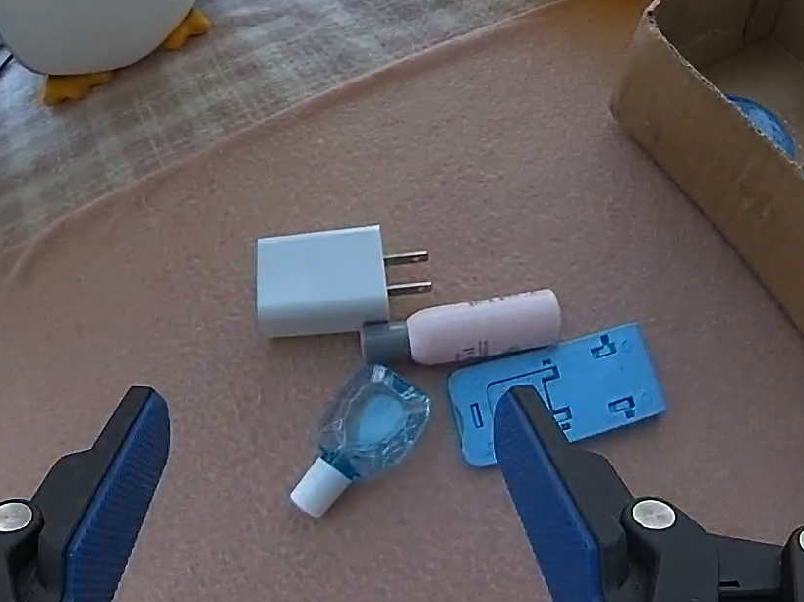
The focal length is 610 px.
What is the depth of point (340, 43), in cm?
31.3
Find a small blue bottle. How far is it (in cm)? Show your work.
Pixel: (369, 436)
Edge pixels: (320, 422), (389, 471)
Span in pixels = √((389 - 320)² + (471 - 422)²) = 85 px
Actual span ≈ 2.8 cm
Depth = focal length × actual span / span in pixels = 610 × 2.8 / 85 = 20.1 cm
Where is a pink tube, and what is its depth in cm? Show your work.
Pixel: (463, 330)
Edge pixels: (363, 349), (559, 317)
Span in pixels = √((559 - 363)² + (349 - 317)²) = 199 px
Actual span ≈ 7.0 cm
Depth = focal length × actual span / span in pixels = 610 × 7.0 / 199 = 21.5 cm
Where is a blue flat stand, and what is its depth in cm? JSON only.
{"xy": [591, 394], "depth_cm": 19.5}
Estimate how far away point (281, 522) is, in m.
0.188
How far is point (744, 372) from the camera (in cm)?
19.5
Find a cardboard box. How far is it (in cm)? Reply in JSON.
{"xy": [787, 213], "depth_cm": 17.7}
